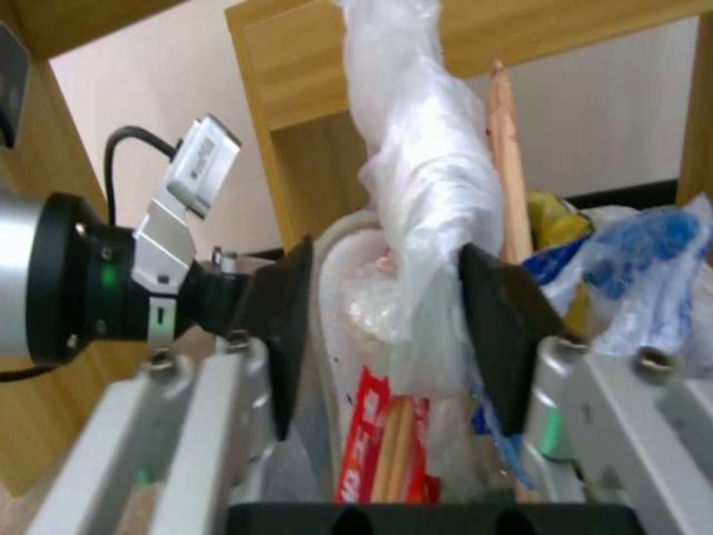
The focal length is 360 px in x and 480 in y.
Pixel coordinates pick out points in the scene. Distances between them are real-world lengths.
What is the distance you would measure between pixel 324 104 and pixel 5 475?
0.908 meters

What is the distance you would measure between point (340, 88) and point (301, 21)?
2.09 inches

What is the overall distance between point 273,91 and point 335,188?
17.5cm

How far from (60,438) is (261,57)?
0.877 m

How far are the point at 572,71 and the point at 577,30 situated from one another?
0.653 metres

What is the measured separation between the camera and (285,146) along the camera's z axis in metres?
0.372

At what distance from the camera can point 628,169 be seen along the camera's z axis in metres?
0.877

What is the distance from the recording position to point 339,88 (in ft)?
1.068

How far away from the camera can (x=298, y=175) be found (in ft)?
1.299

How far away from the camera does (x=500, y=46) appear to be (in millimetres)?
299

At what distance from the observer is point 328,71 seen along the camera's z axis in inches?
12.69

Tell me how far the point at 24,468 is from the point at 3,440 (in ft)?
0.217

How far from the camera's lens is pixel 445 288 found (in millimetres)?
125

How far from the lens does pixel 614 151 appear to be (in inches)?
34.25

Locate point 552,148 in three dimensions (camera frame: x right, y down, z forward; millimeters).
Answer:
(484, -219, 895)

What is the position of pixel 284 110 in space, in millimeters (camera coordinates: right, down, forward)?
(-71, -110, 340)

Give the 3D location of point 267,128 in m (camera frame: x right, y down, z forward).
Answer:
(-0.089, -0.100, 0.348)

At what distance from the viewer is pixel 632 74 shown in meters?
0.794
